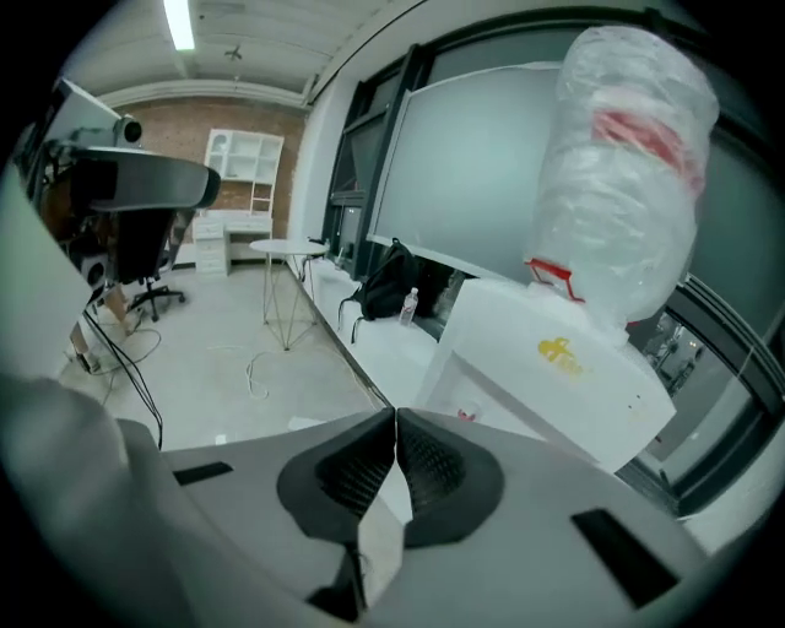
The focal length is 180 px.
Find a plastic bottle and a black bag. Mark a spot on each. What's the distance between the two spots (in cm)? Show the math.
Plastic bottle: pixel (410, 304), depth ≈ 109.4 cm
Black bag: pixel (380, 297), depth ≈ 112.3 cm
Offset across the image ≈ 18.3 cm
Depth offset = 112.3 − 109.4 = 2.9 cm
Straight-line distance = √(offset across the image² + depth offset²) = √(18.3² + 2.9²) = 18.5 cm
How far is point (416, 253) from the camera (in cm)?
124.4
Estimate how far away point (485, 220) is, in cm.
87.4
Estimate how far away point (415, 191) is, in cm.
118.1
